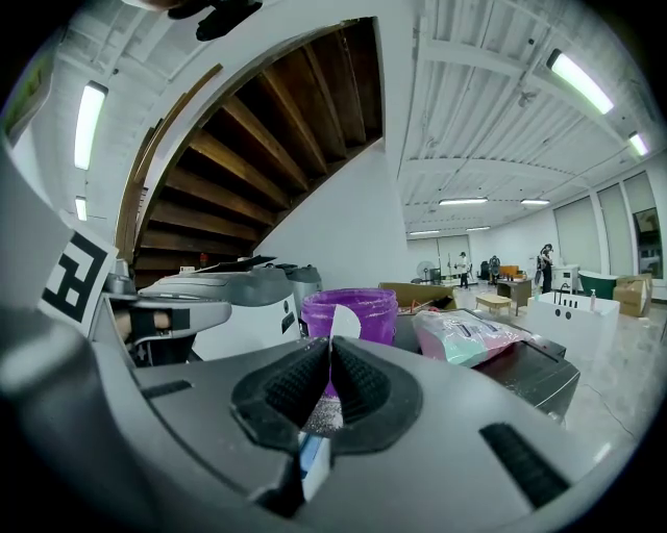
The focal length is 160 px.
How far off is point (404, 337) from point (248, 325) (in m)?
0.46

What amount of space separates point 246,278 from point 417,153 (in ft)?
8.32

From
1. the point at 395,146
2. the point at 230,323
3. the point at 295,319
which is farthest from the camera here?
the point at 395,146

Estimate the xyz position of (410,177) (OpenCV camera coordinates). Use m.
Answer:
(1.330, -1.452, 2.369)

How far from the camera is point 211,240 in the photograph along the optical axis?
1.38 meters

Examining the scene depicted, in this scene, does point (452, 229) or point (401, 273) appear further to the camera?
point (452, 229)

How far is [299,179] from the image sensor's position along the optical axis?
4.607 feet

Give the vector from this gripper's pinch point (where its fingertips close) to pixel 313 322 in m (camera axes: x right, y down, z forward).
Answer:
(-0.023, 0.038, 0.119)

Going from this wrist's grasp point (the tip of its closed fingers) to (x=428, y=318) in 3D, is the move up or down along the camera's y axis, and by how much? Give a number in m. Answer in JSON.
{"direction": "down", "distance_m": 0.075}

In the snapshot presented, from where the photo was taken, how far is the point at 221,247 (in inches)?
59.49

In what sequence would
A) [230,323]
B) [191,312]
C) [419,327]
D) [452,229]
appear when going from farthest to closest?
[452,229] → [230,323] → [419,327] → [191,312]

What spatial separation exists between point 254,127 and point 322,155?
787mm

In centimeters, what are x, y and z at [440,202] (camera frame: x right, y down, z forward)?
(214.1, -118.0, 267.8)

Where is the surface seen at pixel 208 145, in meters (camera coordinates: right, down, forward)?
(-0.741, -0.697, 0.662)

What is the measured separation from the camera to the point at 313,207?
5.388 feet

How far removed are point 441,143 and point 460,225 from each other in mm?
2933

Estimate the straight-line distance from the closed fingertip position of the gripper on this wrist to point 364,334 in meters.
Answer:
0.12

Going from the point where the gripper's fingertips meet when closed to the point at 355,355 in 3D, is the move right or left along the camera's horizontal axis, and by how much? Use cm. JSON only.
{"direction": "right", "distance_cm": 2.0}

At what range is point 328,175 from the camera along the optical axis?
5.131ft

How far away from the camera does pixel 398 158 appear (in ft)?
5.42

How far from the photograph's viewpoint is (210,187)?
921 millimetres

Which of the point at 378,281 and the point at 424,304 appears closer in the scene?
the point at 424,304

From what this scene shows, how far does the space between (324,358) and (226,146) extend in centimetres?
130.9

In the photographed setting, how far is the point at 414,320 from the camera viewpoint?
35.2 cm

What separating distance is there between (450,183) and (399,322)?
10.765ft

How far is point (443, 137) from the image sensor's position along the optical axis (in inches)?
56.48

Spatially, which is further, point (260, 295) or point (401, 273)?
point (401, 273)
